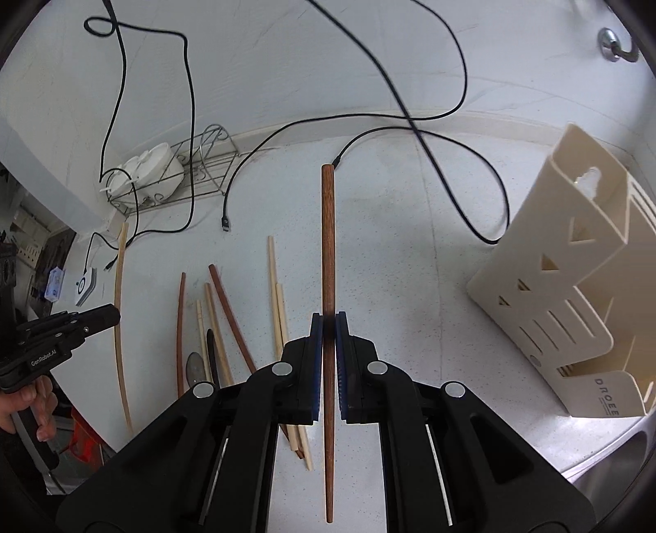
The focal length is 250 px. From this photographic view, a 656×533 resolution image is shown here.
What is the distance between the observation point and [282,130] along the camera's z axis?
0.37 m

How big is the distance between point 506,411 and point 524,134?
405 mm

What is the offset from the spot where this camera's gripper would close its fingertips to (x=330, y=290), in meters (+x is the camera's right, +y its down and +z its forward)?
(0.001, -0.020, 0.003)

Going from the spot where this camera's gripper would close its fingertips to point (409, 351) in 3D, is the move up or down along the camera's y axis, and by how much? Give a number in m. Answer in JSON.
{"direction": "down", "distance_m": 0.050}

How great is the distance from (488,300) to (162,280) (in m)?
0.42

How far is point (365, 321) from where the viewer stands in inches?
9.29

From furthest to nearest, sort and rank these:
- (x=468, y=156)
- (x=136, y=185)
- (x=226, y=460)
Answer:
(x=136, y=185) → (x=468, y=156) → (x=226, y=460)

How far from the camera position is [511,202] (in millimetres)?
254

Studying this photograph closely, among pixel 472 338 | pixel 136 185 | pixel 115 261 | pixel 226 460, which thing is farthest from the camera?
pixel 115 261

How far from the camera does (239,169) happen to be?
1.279ft

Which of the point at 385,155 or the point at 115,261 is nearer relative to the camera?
the point at 385,155

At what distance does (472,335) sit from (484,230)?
4.80 inches

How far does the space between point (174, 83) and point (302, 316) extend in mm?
405

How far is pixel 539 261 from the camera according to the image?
115 millimetres

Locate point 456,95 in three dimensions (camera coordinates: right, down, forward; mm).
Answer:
(189, -239, 274)

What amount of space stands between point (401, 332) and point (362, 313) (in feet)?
0.14

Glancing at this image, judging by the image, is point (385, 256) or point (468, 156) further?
point (468, 156)

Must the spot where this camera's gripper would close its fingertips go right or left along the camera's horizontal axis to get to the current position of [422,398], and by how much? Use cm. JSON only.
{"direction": "right", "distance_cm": 3.0}

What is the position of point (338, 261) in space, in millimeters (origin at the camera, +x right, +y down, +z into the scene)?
(13, 3, 272)

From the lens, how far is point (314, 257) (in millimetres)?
281

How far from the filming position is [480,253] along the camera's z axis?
0.24 meters

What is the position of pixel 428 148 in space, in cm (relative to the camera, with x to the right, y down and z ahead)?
(14.6, -15.8, 31.7)

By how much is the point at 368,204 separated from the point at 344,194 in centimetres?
3.6

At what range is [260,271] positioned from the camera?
0.29m

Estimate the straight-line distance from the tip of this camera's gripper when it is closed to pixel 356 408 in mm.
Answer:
64

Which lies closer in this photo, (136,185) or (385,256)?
(385,256)

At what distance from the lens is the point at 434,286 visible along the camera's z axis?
235 millimetres
